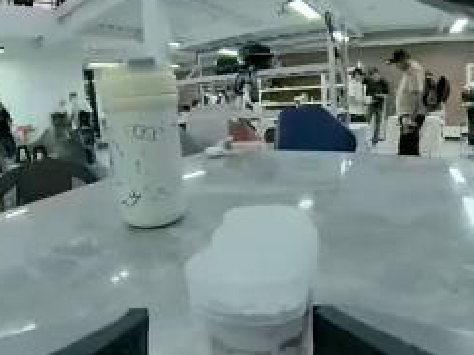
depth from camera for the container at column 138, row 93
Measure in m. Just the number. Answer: 0.29
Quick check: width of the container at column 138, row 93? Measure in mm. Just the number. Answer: 81
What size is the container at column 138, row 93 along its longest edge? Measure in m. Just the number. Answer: 0.18
